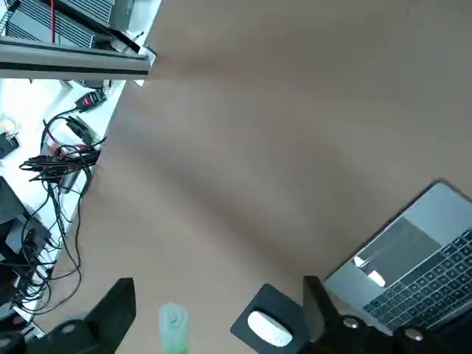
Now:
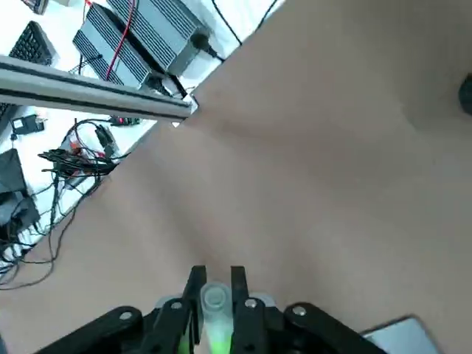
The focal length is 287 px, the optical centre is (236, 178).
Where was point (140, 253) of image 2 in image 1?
[155, 228]
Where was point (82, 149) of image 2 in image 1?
[61, 148]
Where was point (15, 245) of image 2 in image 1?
[38, 267]
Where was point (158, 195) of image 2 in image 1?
[151, 163]
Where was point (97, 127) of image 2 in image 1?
[67, 119]
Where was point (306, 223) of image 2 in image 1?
[304, 132]
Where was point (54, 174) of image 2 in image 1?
[45, 183]
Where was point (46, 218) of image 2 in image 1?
[55, 231]
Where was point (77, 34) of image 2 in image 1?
[7, 26]
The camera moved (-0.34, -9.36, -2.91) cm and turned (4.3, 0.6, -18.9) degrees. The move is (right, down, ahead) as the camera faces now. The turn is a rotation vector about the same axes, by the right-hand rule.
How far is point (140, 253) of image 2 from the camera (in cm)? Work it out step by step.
In image 1: (155, 228)
Lens distortion: small
Corrected for the turn = (155, 228) rotated by (-4.3, -0.6, 18.9) degrees = (135, 220)
Parallax in y = 220 − 253 = -33 px
Pixels from centre = 220 − 178 = 42 px
Depth = (focal length × move down − pixels from centre × move ahead) ÷ parallax = (287 × (-9.36) − 42 × (-2.91)) ÷ (-33) = (-2686.32 − (-122.22)) ÷ (-33) = -2564.1 ÷ (-33) = 77.7 cm
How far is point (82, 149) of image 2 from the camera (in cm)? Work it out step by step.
In image 1: (61, 148)
Lens distortion: small
Corrected for the turn = (61, 148) rotated by (-4.3, -0.6, 18.9) degrees = (75, 114)
Parallax in y = 114 − 149 = -35 px
Pixels from centre = 114 − 178 = -64 px
Depth = (focal length × move down − pixels from centre × move ahead) ÷ parallax = (287 × (-9.36) − (-64) × (-2.91)) ÷ (-35) = (-2686.32 − 186.24) ÷ (-35) = -2872.56 ÷ (-35) = 82.1 cm
